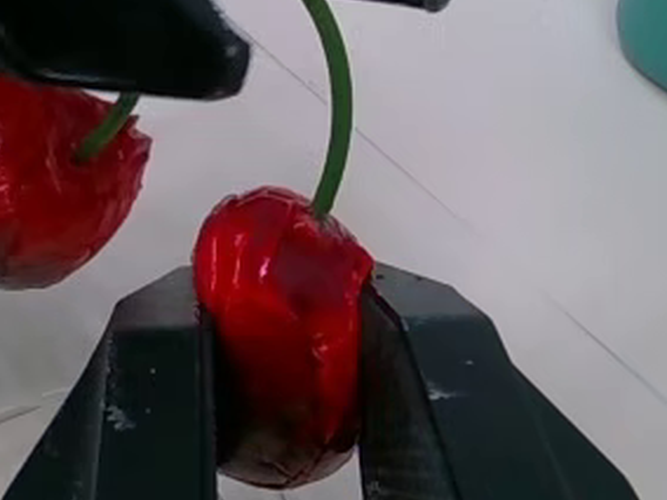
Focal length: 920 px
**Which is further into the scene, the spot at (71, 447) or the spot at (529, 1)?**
I'd go with the spot at (529, 1).

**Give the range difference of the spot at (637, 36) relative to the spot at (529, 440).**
Around 0.341 meters deeper.

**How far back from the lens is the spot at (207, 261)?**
Maybe 0.083 meters.

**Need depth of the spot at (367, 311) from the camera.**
0.084 meters.

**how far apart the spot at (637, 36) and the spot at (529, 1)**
I get 0.053 meters.

